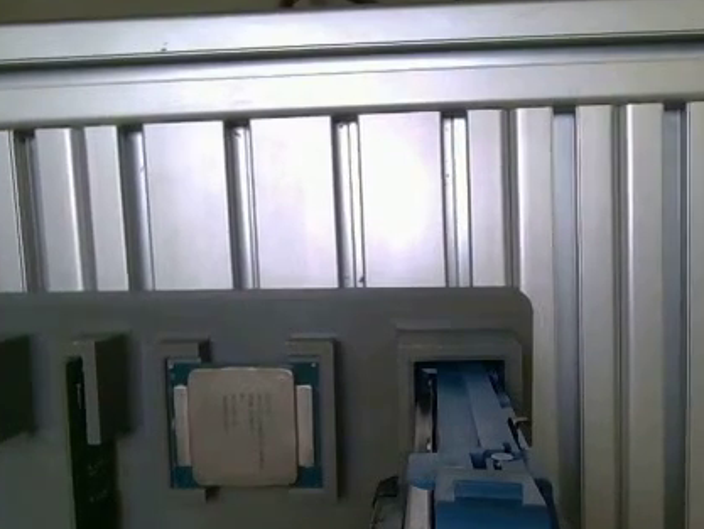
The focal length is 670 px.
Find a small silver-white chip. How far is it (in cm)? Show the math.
Location: (243, 409)
Opposite edges: (243, 367), (243, 485)
Apparent span = 485 - 367 = 118 px
Real span ≈ 4.2 cm
Depth = focal length × real span / apparent span = 670 × 4.2 / 118 = 23.8 cm
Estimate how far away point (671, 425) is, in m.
0.250
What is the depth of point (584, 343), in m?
0.247
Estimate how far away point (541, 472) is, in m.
0.139
